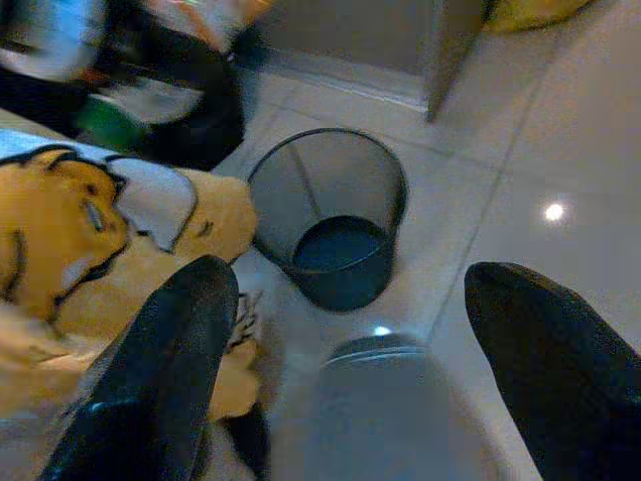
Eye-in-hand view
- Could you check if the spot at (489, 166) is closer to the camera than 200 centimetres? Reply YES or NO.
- YES
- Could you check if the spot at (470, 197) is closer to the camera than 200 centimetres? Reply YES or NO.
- YES
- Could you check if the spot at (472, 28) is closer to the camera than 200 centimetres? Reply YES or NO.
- YES
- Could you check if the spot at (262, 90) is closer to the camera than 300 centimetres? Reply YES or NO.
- YES
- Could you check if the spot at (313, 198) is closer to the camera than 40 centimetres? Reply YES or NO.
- NO
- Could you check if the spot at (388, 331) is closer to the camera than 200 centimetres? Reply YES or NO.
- YES
